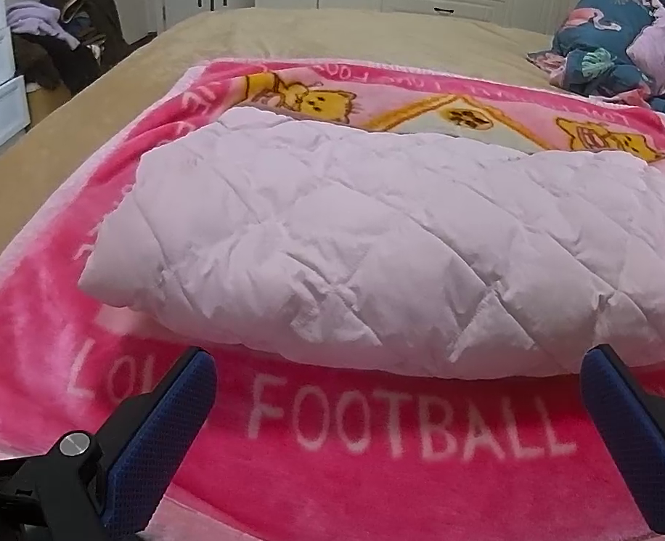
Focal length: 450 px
nearest pick (the surface at (176, 93), the surface at (61, 393)): the surface at (61, 393)
depth reading for the surface at (81, 3): 167.3 centimetres
camera depth of the surface at (328, 82): 79.9 centimetres
Euclidean distance the surface at (328, 82) to the surface at (324, 383): 65.1 centimetres
the surface at (189, 185) depth from viewpoint: 30.0 centimetres
the surface at (324, 383) z distance from camera: 31.6 centimetres
the surface at (128, 367) depth estimate: 30.7 centimetres
measured distance the surface at (81, 3) to the surface at (176, 93): 165.7 centimetres
